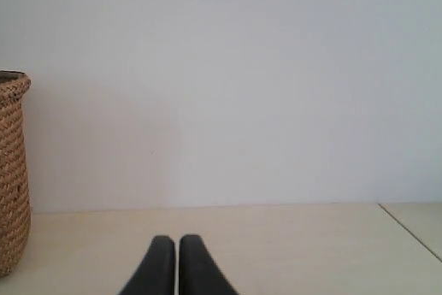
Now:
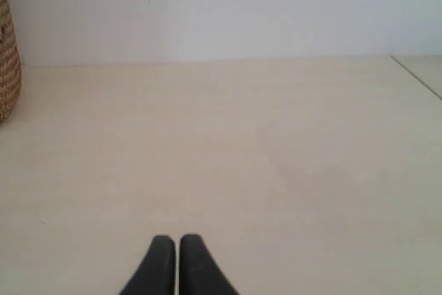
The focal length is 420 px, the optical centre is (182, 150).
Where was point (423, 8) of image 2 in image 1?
[402, 159]
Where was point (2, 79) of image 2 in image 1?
[12, 233]
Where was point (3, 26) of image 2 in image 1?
[19, 184]
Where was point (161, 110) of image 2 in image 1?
hidden
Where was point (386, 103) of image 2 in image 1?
[379, 252]
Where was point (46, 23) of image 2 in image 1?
[58, 175]
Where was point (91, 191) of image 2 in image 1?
out of view
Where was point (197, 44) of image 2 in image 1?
[197, 191]
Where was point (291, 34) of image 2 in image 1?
[283, 182]
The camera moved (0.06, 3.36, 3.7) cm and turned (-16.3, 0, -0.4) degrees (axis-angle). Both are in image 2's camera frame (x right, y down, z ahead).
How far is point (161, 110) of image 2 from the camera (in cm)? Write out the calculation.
Match in image 1: hidden, so can't triangulate
Depth by eye ≈ 55.2 cm
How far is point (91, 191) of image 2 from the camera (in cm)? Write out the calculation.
Match in image 1: out of view, so can't triangulate
Depth by eye ≈ 41.5 cm
